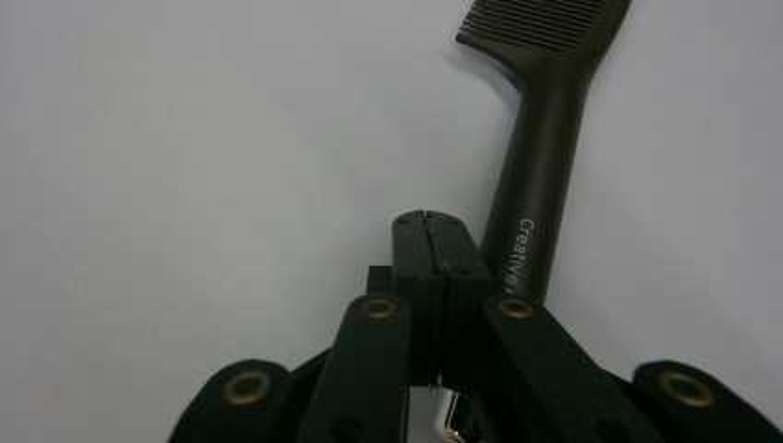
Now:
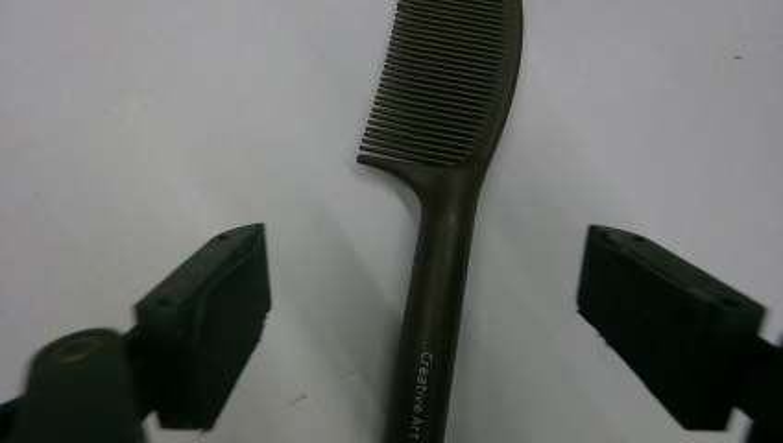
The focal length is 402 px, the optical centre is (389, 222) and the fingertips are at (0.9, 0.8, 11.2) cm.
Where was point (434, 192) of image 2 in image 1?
[538, 76]
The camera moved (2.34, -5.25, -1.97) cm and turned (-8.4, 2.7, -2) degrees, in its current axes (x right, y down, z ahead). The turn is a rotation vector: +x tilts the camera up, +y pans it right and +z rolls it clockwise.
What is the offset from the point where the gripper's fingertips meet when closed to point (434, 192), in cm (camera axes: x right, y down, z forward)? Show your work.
Same point in image 1: (538, 76)
Lens distortion: small
Corrected for the turn = (538, 76) rotated by (8.4, -2.7, 2) degrees = (532, 14)
Parallax in y = 14 - 192 = -178 px
Pixels from centre = 14 - 222 = -208 px
Depth = (focal length · move down - pixels from centre · move ahead) / parallax = (402 · (-5.25) - (-208) · (-1.97)) / (-178) = (-2110.5 - 409.76) / (-178) = -2520.26 / (-178) = 14.2 cm
Right of the camera = (x - centre x) · depth / focal length = (434 - 389) · 14.2 / 402 = 1.6 cm
Down from the camera = (y - centre y) · depth / focal length = (192 - 222) · 14.2 / 402 = -1.1 cm
Offset = (right, down, depth) - fingertips = (1.6, -1.1, 14.2) - (0.9, 0.8, 11.2) = (0.7, -1.9, 3.0) cm
Between the fingers? no
